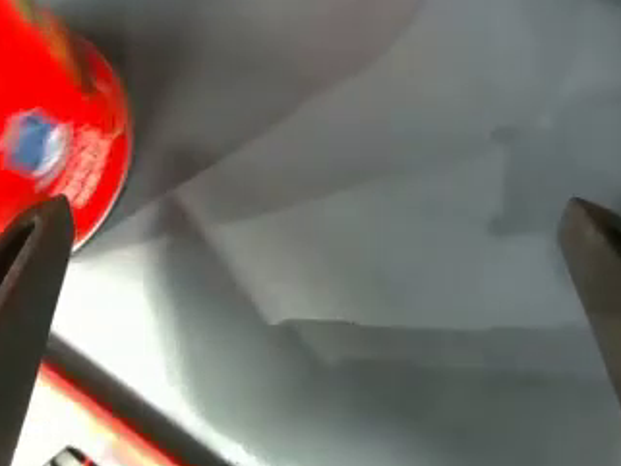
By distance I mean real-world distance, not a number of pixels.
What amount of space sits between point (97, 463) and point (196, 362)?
0.036m

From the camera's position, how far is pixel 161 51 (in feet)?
0.533

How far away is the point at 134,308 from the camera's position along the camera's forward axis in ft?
0.497

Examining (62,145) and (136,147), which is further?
(136,147)

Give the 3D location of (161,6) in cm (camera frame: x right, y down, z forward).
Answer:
(-3.9, -5.9, 16.5)

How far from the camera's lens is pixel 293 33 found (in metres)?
0.159

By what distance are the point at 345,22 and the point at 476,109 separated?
39 millimetres

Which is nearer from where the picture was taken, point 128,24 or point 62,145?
point 62,145

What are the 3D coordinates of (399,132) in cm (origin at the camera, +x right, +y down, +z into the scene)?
(2.1, -2.3, 15.2)

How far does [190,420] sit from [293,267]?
4.3cm

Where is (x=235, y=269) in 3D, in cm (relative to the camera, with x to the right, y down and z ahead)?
(-1.8, 0.9, 15.0)

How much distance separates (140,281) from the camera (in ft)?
0.500

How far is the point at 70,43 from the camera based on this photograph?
13.2 centimetres

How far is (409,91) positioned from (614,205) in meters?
0.052

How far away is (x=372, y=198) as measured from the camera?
149 millimetres

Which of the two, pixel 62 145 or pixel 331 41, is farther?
pixel 331 41

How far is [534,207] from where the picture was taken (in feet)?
0.477

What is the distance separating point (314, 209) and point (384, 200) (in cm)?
1.6

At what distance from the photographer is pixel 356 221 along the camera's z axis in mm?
149

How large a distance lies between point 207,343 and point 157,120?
2.25 inches

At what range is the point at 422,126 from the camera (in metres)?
0.151
